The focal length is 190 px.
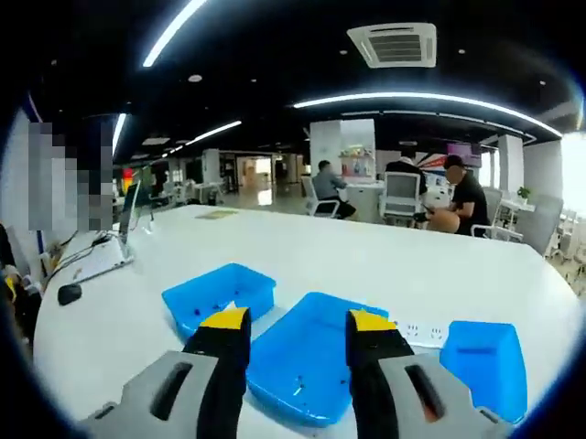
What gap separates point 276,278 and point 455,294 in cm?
39.9

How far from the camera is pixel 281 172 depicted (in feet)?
14.73

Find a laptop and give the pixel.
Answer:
[119, 238]

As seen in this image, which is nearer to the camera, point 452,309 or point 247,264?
point 452,309

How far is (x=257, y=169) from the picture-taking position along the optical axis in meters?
4.41

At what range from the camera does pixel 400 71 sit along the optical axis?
194.0cm

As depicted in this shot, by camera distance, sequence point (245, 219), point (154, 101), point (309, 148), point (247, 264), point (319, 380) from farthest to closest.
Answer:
point (309, 148) > point (154, 101) > point (245, 219) > point (247, 264) > point (319, 380)

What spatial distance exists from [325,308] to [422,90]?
150.42 inches

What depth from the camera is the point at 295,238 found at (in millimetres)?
672

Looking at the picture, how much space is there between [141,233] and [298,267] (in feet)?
2.77

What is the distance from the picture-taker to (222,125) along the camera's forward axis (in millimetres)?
4083

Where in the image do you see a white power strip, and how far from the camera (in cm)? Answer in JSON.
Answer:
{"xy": [417, 334], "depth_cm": 21.5}

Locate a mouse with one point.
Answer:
[69,293]

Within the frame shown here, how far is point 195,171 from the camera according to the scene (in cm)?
452.6

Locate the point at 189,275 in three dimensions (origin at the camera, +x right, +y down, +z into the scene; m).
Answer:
(-0.262, 0.134, 0.409)

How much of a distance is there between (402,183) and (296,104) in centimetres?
276.2

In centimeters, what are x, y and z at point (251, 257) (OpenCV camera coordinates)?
(-12.8, 10.2, 52.3)

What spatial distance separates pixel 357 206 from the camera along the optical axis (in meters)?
2.92

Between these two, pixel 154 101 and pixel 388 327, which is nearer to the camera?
pixel 388 327

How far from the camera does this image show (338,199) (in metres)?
2.64
